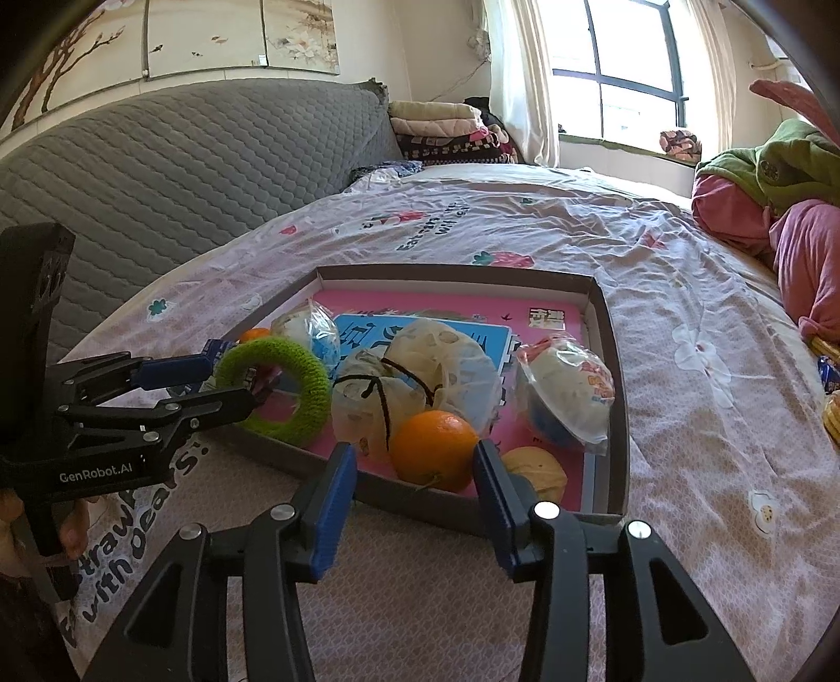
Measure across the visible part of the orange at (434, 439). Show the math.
Physical size ≈ 3.1 cm
Edge pixels: (425, 486), (440, 410)
Size in pixels = sqrt((440 - 425)^2 + (486 - 410)^2) = 77 px
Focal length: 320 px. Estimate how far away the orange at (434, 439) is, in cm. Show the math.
Distance = focal length * physical size / size in pixels = 320 * 3.1 / 77 = 12.9 cm
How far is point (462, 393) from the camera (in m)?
0.159
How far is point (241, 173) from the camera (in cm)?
72.9
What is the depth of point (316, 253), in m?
0.457
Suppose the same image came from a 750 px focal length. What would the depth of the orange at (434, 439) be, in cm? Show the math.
Distance = focal length * physical size / size in pixels = 750 * 3.1 / 77 = 30.2 cm
